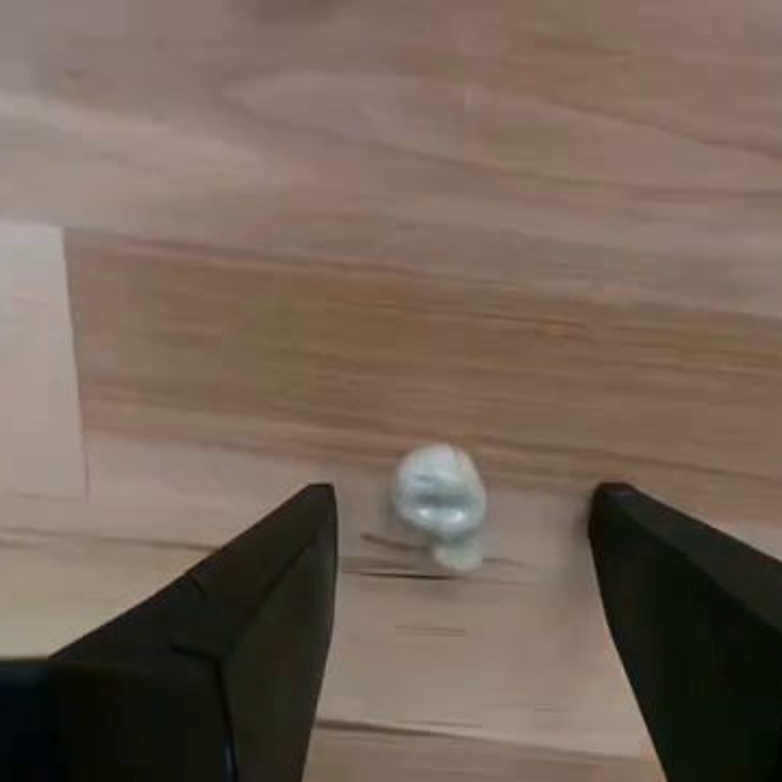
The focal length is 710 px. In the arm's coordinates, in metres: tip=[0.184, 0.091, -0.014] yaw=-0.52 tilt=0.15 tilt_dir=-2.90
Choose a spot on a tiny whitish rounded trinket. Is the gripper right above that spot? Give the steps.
Tiny whitish rounded trinket: pixel (439, 498)
Spot straight below the gripper: (476, 509)
Error right in the image ≈ -0.005 m
Error up in the image ≈ 0.004 m
Image right, in the arm's axes = (cos(yaw), sin(yaw)) = (cos(-0.52), sin(-0.52)) = (0.868, -0.497)
Image up, in the arm's axes = (-sin(yaw), cos(yaw)) = (0.497, 0.868)
Move = error right × image right + error up × image up = -0.005 × (0.868, -0.497) + 0.004 × (0.497, 0.868) = (-0.002, 0.006) m
Target = tip + move = (0.184, 0.091) + (-0.002, 0.006) = (0.182, 0.097) m
Distance to move = √((-0.002)² + 0.006²) = 0.006 m
Lined up (within 0.02 m)? 0.006 < 0.02, so yes
